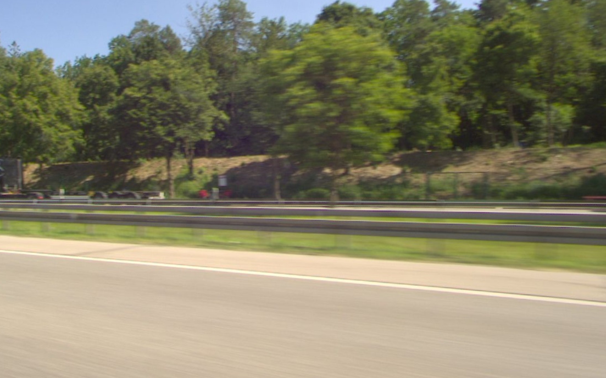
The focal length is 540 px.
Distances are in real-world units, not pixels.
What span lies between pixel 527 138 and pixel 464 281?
57014mm

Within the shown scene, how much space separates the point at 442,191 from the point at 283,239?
32562 millimetres

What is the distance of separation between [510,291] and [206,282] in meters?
4.37

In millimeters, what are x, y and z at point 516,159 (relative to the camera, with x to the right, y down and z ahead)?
(17978, -2455, 48424)

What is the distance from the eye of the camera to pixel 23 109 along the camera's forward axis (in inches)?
1766

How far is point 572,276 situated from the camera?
31.1 feet

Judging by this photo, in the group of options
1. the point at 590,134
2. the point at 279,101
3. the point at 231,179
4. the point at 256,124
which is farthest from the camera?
the point at 590,134

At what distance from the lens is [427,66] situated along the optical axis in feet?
154

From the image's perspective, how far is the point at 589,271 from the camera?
9.73 m

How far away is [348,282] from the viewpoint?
335 inches

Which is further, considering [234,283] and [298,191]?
[298,191]

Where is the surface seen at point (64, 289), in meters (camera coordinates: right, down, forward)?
(-3.48, 1.41, 7.53)

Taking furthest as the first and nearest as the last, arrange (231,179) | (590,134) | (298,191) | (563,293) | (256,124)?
1. (590,134)
2. (231,179)
3. (298,191)
4. (256,124)
5. (563,293)

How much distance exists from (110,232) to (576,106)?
54937 mm

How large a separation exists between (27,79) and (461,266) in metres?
45.6

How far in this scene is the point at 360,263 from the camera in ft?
35.0

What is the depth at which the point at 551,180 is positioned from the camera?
1760 inches

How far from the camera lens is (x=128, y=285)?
26.0 feet

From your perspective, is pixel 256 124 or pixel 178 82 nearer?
pixel 256 124

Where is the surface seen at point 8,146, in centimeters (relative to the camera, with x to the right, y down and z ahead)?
(-2635, -365, 4550)

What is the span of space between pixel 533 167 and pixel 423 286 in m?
42.4

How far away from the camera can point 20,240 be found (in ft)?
46.3
